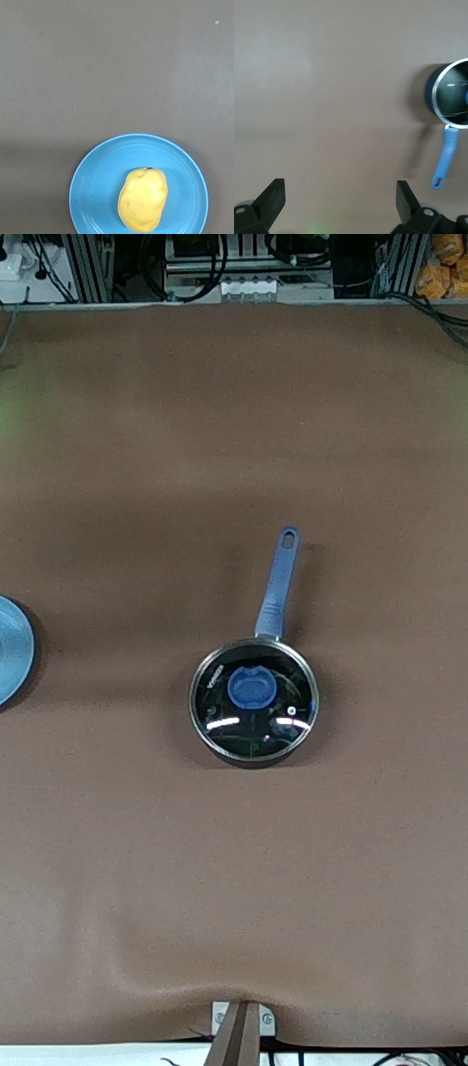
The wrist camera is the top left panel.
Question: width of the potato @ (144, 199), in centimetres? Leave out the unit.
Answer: 6.2

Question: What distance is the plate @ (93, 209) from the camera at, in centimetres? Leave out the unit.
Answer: 47.5

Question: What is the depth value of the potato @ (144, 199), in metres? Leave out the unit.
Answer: 0.424

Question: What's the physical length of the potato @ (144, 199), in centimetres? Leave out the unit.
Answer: 8.8

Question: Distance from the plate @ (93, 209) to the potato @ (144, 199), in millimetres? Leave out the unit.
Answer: 95

